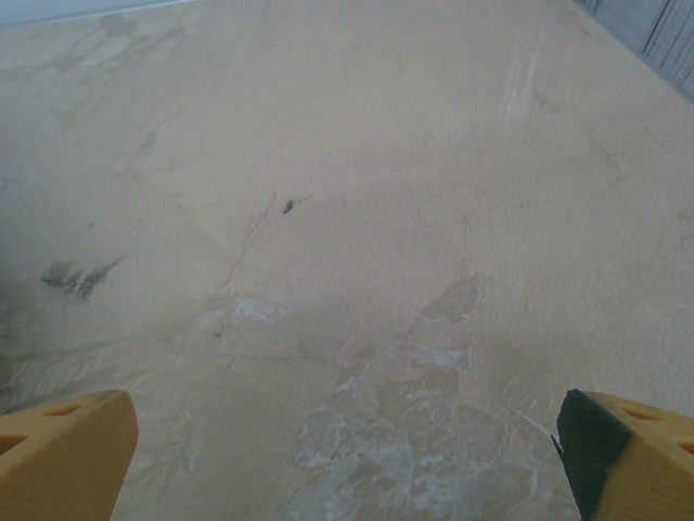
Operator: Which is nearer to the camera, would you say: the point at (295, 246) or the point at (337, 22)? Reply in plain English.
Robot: In the depth comparison of the point at (295, 246) and the point at (337, 22), the closer one is the point at (295, 246).
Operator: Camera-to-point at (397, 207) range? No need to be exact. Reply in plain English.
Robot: Measured from the camera, the point at (397, 207) is 20 cm away.
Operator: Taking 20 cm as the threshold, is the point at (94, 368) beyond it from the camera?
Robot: no
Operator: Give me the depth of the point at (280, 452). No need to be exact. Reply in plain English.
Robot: The photo places the point at (280, 452) at a depth of 14 cm.
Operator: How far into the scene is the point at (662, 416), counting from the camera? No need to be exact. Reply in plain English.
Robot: Relative to the camera, the point at (662, 416) sits at a depth of 8 cm.
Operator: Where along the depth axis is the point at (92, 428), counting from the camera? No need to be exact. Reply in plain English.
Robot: The range from the camera to the point at (92, 428) is 8 cm.
